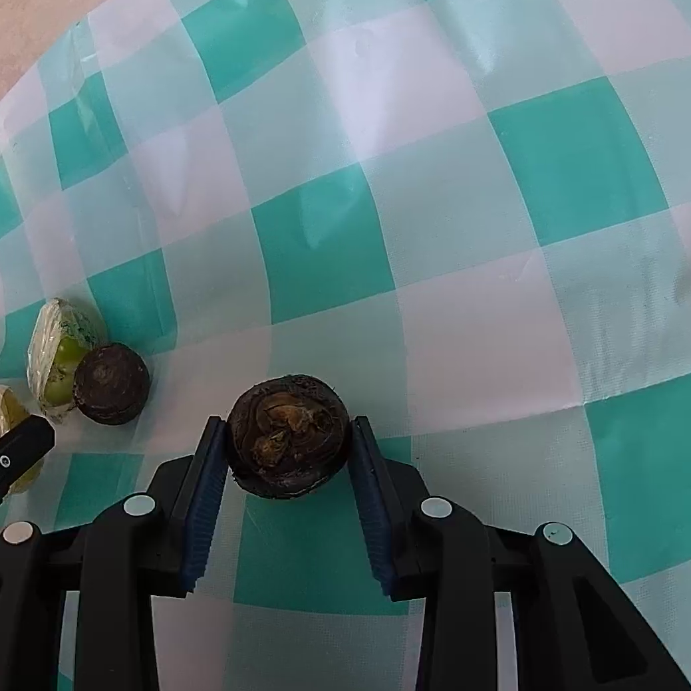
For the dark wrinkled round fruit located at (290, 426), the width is 3 cm.
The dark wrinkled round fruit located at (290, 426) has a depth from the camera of 11 cm.
